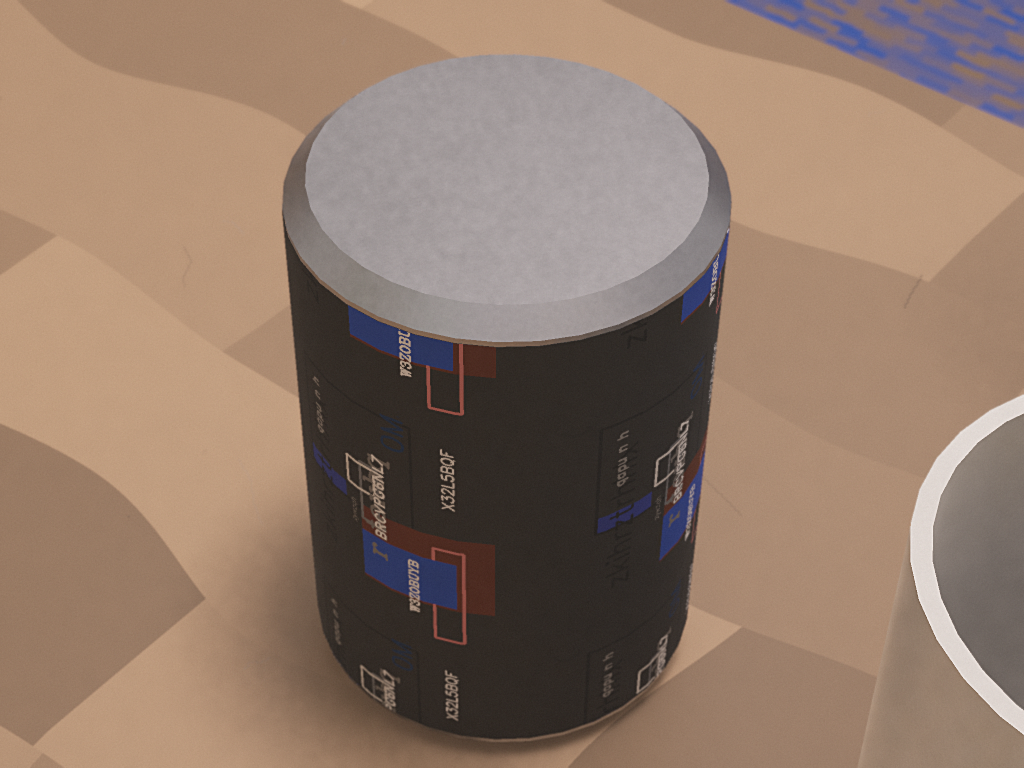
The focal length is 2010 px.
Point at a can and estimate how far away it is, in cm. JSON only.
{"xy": [504, 386], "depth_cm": 31.1}
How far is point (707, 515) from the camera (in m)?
0.423
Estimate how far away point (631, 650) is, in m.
0.370
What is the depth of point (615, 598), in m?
0.356
